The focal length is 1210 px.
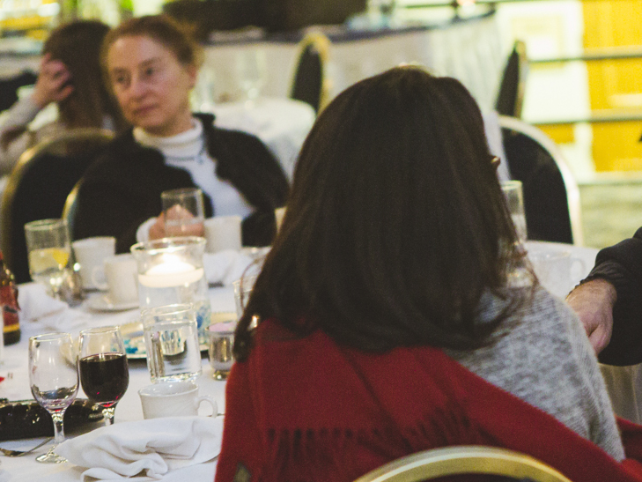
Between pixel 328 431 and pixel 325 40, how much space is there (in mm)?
4442

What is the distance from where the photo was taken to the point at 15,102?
5356mm

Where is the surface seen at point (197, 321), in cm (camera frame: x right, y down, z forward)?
(-20, 13, 200)

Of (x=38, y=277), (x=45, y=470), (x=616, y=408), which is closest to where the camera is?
(x=45, y=470)

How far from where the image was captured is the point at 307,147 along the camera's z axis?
119 cm

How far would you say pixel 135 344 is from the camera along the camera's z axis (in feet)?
6.63

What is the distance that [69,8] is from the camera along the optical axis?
7155 millimetres

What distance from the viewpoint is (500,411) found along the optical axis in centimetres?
110

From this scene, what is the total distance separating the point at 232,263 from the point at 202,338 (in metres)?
0.45

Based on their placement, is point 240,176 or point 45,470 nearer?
point 45,470

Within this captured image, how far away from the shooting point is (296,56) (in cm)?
573

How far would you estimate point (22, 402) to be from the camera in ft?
5.90

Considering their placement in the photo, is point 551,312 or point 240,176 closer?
point 551,312

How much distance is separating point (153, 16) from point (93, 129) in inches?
14.6

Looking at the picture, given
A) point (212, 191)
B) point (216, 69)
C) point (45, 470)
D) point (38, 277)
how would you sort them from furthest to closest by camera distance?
point (216, 69), point (212, 191), point (38, 277), point (45, 470)

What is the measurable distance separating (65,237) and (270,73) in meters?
3.67

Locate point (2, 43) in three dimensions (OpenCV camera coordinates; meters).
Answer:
(-1.65, -1.03, 6.57)

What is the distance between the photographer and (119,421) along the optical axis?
174cm

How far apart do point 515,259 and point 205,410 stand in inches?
26.7

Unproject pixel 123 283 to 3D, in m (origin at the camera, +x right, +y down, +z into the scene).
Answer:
(-0.36, 0.08, 2.30)

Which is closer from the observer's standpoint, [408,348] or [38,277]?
[408,348]

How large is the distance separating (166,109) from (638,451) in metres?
2.08

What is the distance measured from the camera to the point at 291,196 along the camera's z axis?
3.98 ft
